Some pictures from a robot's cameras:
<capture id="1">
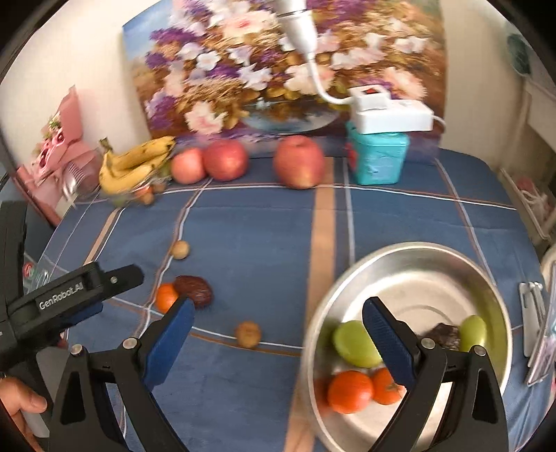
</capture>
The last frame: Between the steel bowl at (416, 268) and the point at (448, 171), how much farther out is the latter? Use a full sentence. With the steel bowl at (416, 268) set to zero depth, the point at (448, 171) sits at 3.9 inches.
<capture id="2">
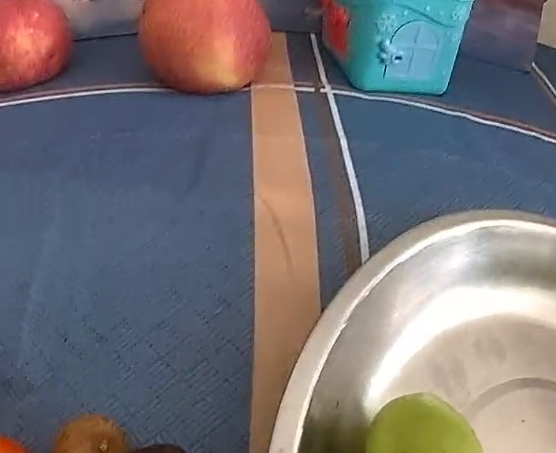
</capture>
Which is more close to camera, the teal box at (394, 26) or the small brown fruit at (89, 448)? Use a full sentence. Comparing how far the teal box at (394, 26) and the small brown fruit at (89, 448) are from the camera, the nearer is the small brown fruit.
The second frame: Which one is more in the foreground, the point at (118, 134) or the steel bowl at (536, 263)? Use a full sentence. In the depth comparison of the point at (118, 134) and the steel bowl at (536, 263), the closer one is the steel bowl at (536, 263).
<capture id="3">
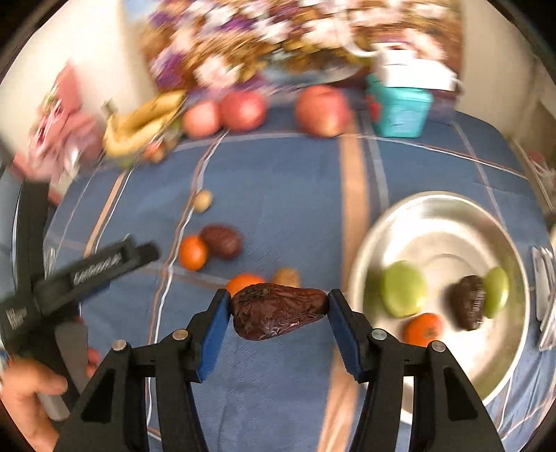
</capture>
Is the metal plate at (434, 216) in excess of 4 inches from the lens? Yes.
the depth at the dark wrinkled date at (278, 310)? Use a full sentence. The dark wrinkled date at (278, 310) has a depth from the camera of 4.0 inches.
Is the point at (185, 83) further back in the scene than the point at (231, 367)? Yes.
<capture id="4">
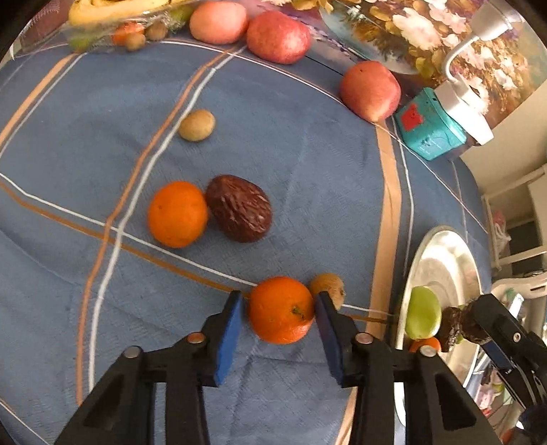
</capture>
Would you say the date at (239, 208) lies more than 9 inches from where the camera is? No.
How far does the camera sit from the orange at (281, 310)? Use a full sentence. The photo places the orange at (281, 310) at a depth of 4.1 inches.
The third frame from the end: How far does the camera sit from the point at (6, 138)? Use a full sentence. The point at (6, 138) sits 9.7 inches from the camera.
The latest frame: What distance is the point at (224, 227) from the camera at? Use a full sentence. By my estimate, the point at (224, 227) is 4.7 inches from the camera.
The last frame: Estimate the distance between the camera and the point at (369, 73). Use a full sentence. The point at (369, 73) sits 7.3 inches from the camera.
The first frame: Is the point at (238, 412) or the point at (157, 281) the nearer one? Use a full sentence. Comparing how far the point at (238, 412) and the point at (157, 281) are from the camera, the nearer is the point at (238, 412).
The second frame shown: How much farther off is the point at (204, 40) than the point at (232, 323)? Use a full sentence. The additional distance from the camera to the point at (204, 40), beyond the point at (232, 323), is 2.7 inches.
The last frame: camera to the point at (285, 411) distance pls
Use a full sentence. Looking through the camera, the point at (285, 411) is about 4.4 inches away.
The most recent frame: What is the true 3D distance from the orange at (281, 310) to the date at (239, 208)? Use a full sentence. The Euclidean distance from the orange at (281, 310) to the date at (239, 208) measures 2.2 inches.
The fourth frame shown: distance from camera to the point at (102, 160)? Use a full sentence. From where the picture was taken, the point at (102, 160) is about 4.7 inches away.
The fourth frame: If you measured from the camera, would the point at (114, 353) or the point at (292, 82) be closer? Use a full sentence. From the camera's viewpoint, the closer of the point at (114, 353) and the point at (292, 82) is the point at (114, 353).
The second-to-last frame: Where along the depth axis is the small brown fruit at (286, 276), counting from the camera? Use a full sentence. The estimated depth of the small brown fruit at (286, 276) from the camera is 7.2 inches.
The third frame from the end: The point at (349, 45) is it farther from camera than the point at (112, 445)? Yes.
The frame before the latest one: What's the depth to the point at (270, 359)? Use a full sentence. The depth of the point at (270, 359) is 6.7 inches.
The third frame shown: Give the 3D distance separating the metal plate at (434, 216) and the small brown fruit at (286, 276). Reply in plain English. Straight-line distance, the metal plate at (434, 216) to the small brown fruit at (286, 276): 6.8 inches.
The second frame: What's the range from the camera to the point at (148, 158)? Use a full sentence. Looking through the camera, the point at (148, 158) is about 9.1 inches away.
